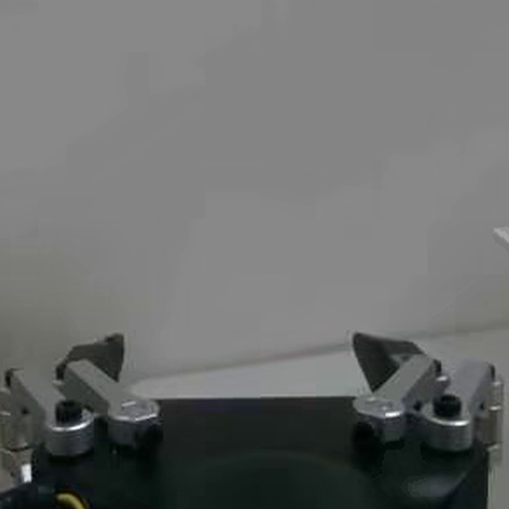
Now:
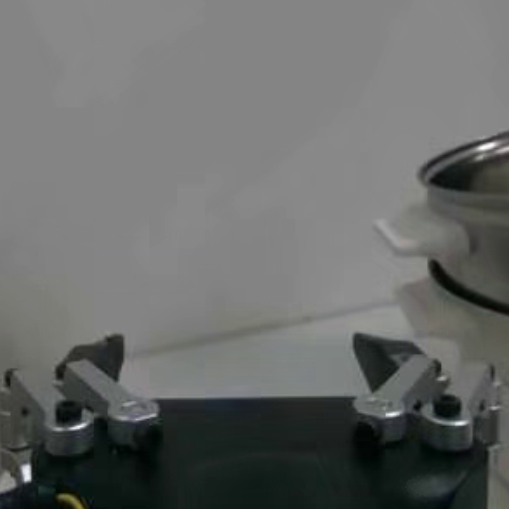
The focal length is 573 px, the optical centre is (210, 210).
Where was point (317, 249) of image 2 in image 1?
[404, 262]
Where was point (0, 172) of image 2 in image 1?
[74, 172]
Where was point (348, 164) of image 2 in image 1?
[442, 171]
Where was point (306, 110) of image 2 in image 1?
[397, 112]
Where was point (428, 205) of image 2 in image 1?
out of view
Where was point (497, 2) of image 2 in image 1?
out of view
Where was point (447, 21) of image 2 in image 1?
out of view
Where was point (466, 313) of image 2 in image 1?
out of view
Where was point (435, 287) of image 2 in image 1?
out of view
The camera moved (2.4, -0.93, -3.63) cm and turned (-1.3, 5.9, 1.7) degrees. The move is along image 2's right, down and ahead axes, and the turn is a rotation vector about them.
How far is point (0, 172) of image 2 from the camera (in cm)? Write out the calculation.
Same point in image 1: (74, 172)
Lens distortion: small
Without the rotation = (74, 172) rotated by (1.3, -5.9, -1.7) degrees = (8, 163)
Shift in y = 163 - 172 = -9 px, too small to triangulate
Depth: about 73.0 cm
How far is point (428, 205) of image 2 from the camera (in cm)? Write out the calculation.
Same point in image 1: out of view, so can't triangulate
Depth: about 40.5 cm
